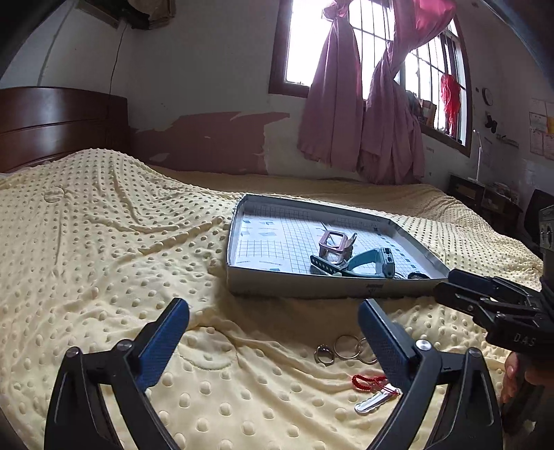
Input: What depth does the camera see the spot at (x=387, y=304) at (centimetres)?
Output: 22.1 centimetres
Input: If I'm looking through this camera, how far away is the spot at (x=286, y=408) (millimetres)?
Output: 119 millimetres
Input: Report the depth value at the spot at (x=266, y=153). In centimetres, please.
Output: 114.4 centimetres
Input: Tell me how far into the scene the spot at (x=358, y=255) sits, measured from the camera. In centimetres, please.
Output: 26.1 centimetres
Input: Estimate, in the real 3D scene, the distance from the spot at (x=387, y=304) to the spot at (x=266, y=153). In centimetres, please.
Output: 110.1 centimetres
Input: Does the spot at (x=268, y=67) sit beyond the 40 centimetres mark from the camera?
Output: Yes
